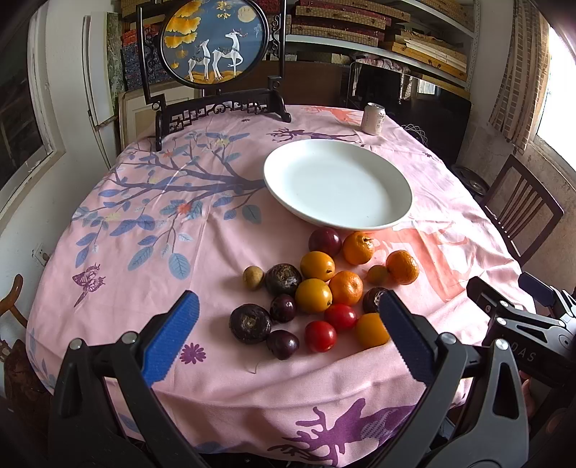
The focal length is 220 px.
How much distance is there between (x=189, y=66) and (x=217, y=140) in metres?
0.233

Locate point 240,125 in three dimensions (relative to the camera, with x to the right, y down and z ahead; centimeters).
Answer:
(-13.1, -28.5, 55.6)

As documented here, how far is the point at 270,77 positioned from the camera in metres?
0.541

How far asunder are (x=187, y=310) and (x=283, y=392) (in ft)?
0.376

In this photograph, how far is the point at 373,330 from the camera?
181 millimetres

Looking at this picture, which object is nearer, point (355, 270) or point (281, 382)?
point (281, 382)

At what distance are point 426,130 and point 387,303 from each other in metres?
1.536

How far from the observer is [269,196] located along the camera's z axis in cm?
34.2

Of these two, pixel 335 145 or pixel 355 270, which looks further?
pixel 335 145

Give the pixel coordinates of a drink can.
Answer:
[373,119]

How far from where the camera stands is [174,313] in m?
0.085

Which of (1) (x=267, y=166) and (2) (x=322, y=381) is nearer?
(2) (x=322, y=381)

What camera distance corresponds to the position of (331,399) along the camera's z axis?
143 mm

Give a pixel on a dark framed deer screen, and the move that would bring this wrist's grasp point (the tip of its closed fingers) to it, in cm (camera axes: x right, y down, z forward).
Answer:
[212, 54], offset (-19.5, -48.8, 29.0)

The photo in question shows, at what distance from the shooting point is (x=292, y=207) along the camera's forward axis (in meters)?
0.280

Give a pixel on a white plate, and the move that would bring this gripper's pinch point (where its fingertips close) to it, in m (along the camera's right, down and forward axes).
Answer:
(284,187), offset (-0.004, -0.099, 0.218)

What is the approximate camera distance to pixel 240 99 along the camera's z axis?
1.809 feet

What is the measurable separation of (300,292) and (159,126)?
530 mm

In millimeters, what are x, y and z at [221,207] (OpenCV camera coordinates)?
(-99, -31, 321)

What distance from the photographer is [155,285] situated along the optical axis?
0.733ft
